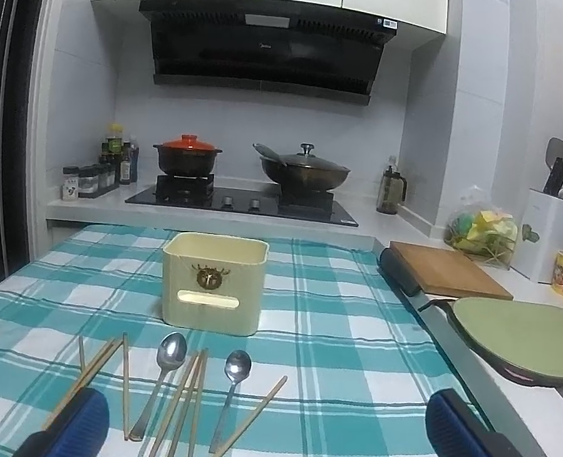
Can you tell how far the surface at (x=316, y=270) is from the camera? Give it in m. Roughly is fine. 0.9m from the camera.
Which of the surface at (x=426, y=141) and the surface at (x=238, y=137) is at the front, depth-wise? The surface at (x=426, y=141) is the nearer one.
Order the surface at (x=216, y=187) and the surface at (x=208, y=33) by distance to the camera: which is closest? The surface at (x=208, y=33), it seems.
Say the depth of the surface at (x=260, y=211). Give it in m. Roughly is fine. It's about 1.2m away.
